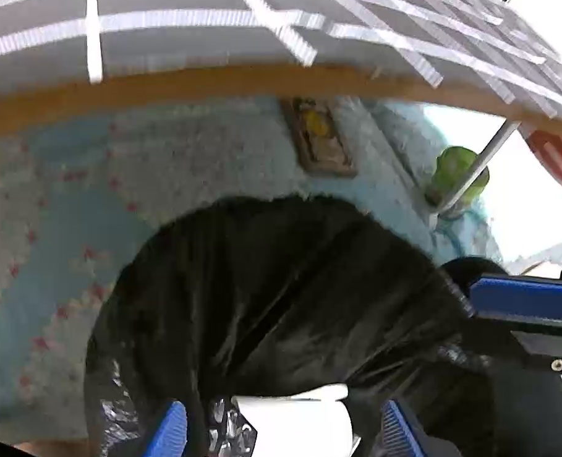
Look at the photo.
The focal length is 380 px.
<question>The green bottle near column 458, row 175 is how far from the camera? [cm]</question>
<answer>43.9 cm.</answer>
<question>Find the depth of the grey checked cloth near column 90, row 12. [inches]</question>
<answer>3.2 in.</answer>
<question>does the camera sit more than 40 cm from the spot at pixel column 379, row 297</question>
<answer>No.</answer>
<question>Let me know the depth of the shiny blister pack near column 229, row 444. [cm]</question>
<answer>23.3 cm.</answer>
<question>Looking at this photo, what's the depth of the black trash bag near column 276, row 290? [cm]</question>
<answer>22.0 cm.</answer>
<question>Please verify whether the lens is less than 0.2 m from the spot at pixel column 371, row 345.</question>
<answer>No.</answer>
